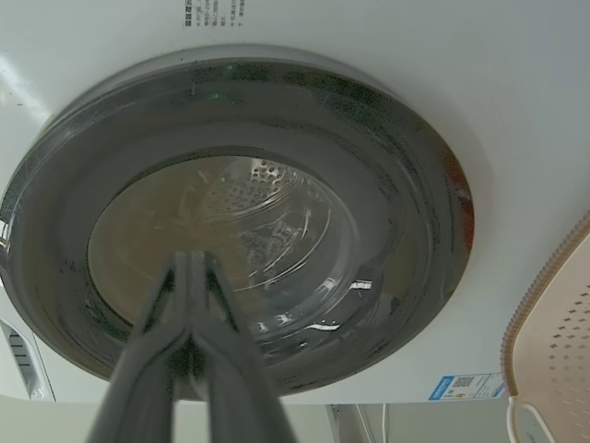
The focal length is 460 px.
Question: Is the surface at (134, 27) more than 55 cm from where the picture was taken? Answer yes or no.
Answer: No

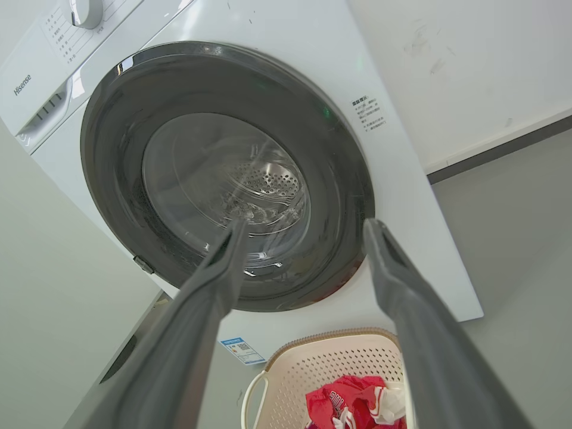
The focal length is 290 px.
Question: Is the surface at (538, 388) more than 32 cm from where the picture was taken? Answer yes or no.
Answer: Yes

